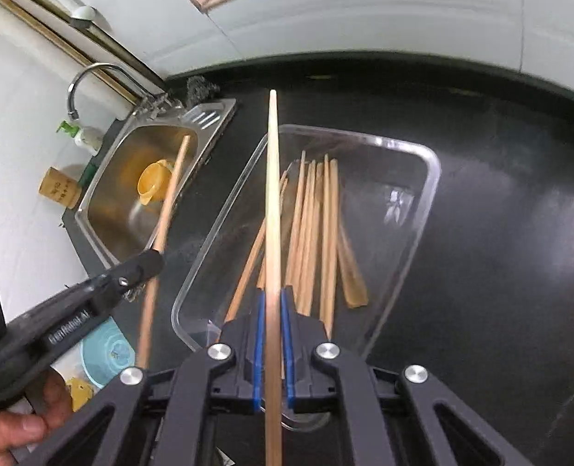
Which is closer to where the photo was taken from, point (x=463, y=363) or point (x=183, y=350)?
point (x=463, y=363)
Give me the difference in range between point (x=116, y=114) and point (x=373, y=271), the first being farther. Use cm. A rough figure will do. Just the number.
50
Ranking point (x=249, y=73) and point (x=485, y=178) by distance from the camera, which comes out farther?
point (x=249, y=73)
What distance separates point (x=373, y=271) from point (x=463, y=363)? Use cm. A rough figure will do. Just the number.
13
